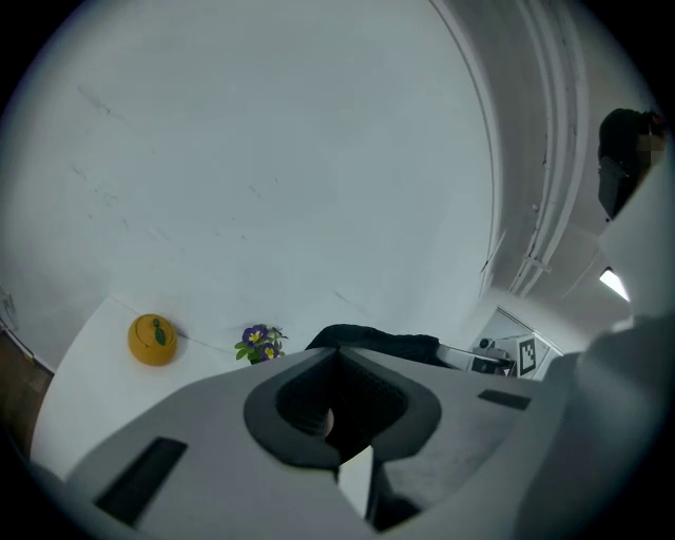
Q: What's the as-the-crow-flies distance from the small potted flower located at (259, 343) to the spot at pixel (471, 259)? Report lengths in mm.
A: around 1356mm
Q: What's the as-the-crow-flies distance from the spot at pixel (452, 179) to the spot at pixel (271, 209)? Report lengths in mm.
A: around 667mm
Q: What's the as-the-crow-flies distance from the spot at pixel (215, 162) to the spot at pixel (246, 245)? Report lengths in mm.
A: around 158mm
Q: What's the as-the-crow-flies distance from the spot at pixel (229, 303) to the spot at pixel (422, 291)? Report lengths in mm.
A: around 771mm
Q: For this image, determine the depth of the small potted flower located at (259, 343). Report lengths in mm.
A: around 319mm
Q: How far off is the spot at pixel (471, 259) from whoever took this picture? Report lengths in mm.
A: around 965mm
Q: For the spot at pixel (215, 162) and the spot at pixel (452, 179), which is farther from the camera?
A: the spot at pixel (452, 179)
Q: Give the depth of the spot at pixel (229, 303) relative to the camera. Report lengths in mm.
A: around 310mm
